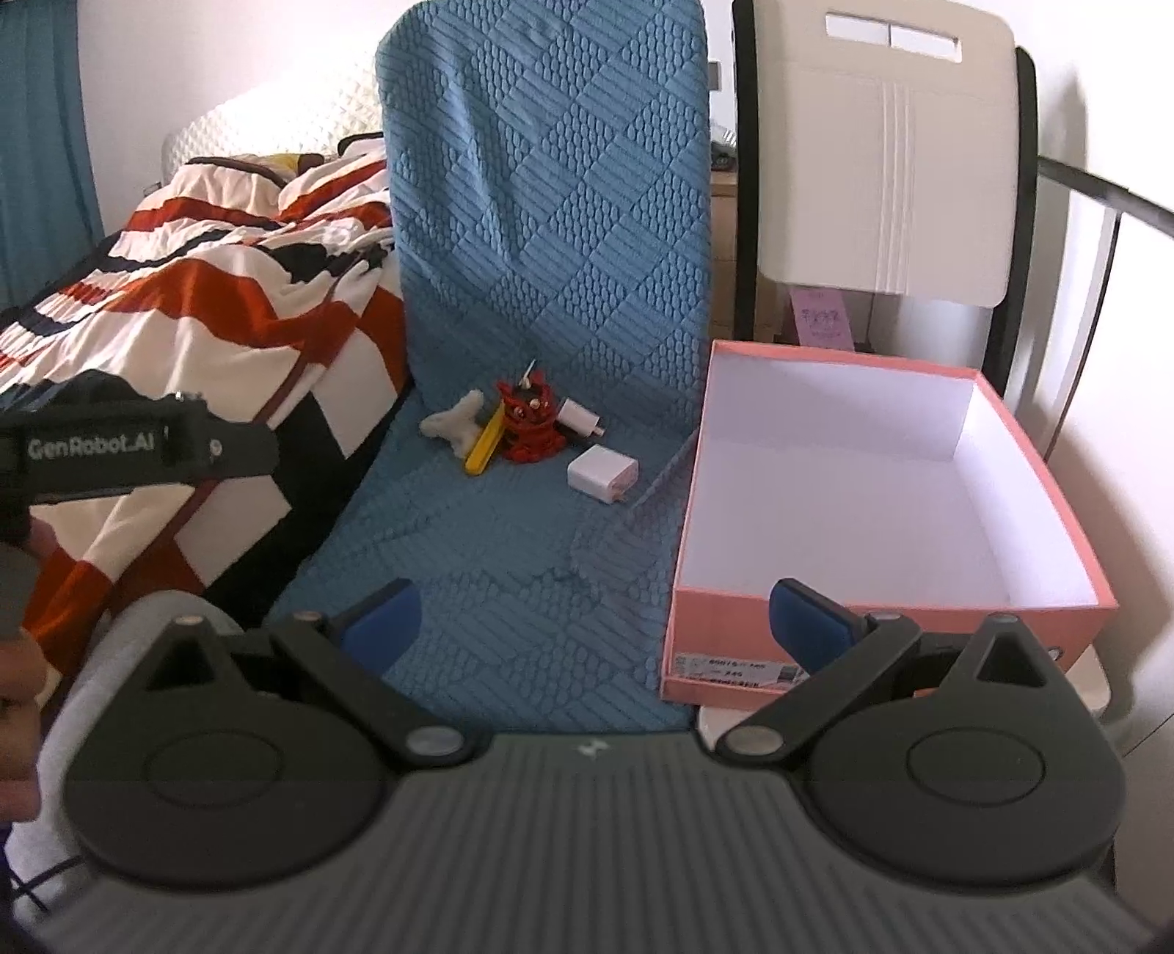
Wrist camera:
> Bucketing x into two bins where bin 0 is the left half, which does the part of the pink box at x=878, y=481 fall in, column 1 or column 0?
column 1
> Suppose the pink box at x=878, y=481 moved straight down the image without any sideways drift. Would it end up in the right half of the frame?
yes
